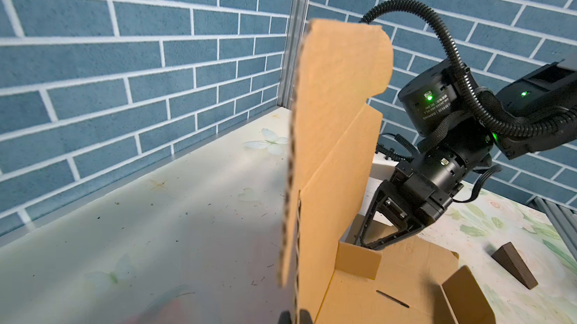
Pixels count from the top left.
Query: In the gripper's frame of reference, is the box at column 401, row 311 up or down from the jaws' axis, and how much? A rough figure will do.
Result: 17 cm down
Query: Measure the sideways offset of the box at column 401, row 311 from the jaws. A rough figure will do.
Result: 13 cm right
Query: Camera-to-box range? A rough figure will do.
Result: Roughly 28 cm
